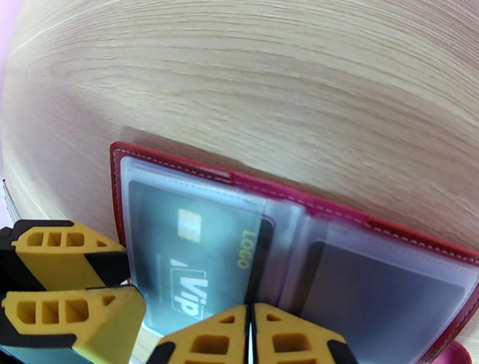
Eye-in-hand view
So the gripper's too close to the card holder at (217, 239) — which way should it move in the image, up or down? down
hey, is the card holder at (217, 239) to the right of the gripper right now? True or false? False.
how far and which way, in camera directions (left/right, up/down, forward/back), is the card holder at (217, 239) from the black credit card at (200, 251)? Measure in centimeters. Use signs: + is right and up and forward. [0.7, 0.5, -0.4]
